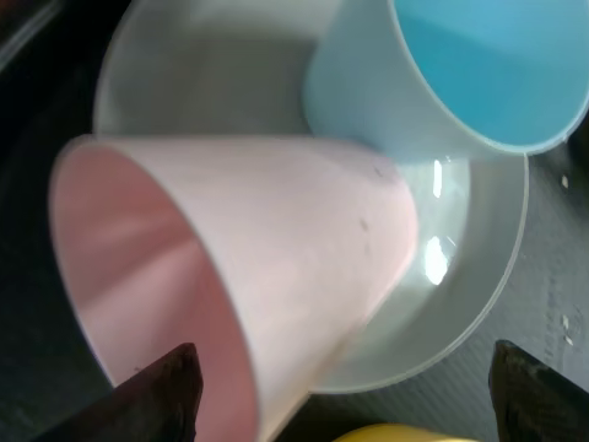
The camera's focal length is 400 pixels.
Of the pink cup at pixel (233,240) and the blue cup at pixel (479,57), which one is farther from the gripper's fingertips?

The blue cup

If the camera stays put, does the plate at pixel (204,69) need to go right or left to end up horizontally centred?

Right

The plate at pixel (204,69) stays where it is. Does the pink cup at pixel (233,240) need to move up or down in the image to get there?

Up

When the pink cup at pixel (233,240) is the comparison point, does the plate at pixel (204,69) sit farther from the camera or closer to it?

Farther

